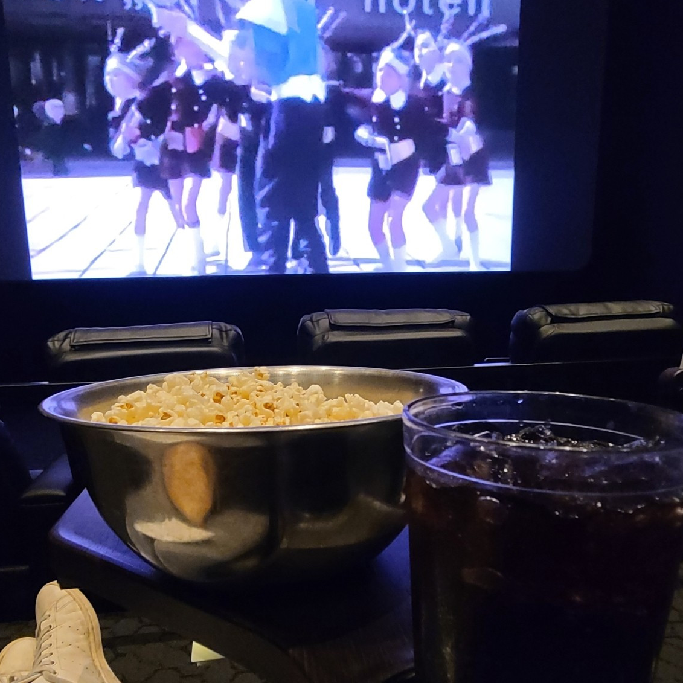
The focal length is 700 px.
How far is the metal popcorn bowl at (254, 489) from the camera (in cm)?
56.2
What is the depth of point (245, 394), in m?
0.68
